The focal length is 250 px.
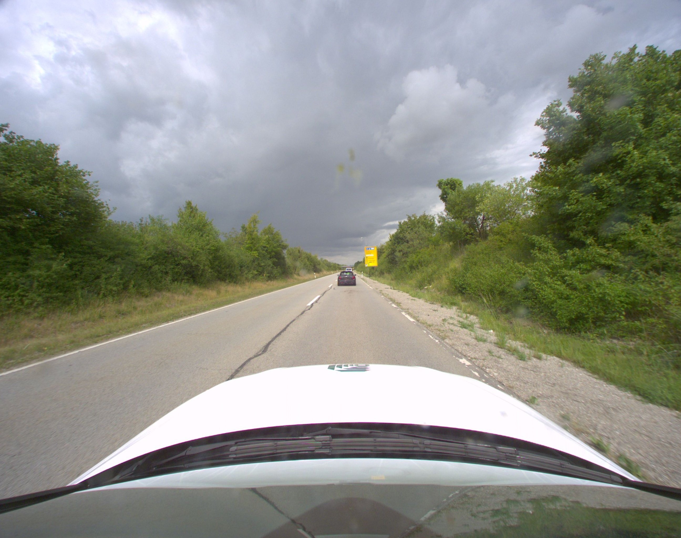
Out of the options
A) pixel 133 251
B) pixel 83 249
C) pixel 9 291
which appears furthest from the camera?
pixel 133 251

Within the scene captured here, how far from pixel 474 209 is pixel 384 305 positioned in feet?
42.8

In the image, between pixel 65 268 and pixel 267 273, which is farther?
pixel 267 273

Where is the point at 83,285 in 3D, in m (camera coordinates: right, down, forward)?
(-9.83, 0.68, 9.56)

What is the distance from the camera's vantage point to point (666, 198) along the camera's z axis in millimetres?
6186

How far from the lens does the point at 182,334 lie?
6258 mm

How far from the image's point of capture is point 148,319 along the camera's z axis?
8.31 meters

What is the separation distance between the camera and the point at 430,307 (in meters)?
10.5

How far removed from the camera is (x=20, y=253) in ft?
27.0

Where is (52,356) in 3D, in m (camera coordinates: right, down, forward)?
(-5.46, 1.64, 4.75)

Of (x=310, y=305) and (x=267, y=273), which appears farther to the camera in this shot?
(x=267, y=273)

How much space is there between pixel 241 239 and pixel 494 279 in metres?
29.1

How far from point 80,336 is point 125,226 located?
12.5 meters

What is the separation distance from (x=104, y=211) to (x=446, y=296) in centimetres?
1618

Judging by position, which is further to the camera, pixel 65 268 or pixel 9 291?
pixel 65 268

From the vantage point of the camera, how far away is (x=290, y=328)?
263 inches

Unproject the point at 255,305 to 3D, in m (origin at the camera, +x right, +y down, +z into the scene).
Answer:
(-3.97, 1.66, 11.30)

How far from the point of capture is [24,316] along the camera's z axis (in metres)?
7.42

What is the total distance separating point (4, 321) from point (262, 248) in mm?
26694

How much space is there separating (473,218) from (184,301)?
2115cm

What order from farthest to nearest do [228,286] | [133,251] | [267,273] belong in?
[267,273] → [228,286] → [133,251]

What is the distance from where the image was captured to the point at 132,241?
1288 cm

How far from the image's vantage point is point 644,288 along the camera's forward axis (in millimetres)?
4837
